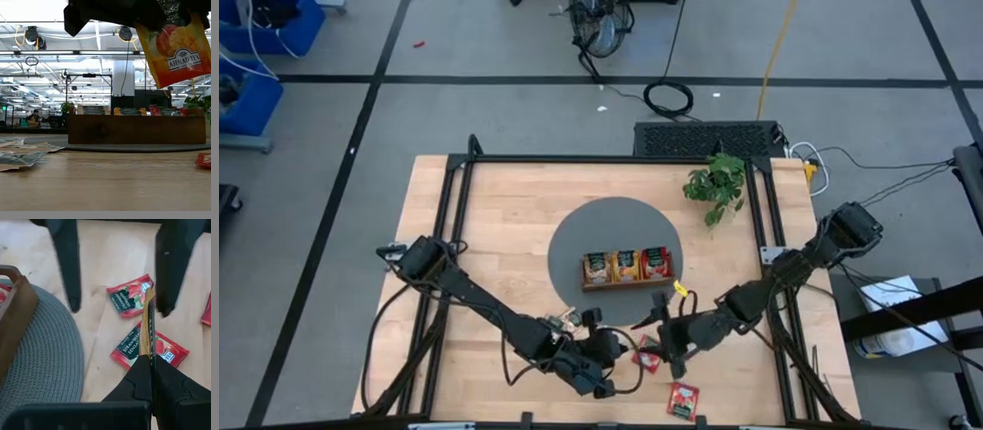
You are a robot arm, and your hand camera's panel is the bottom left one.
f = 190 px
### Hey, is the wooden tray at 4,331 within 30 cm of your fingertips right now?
Yes.

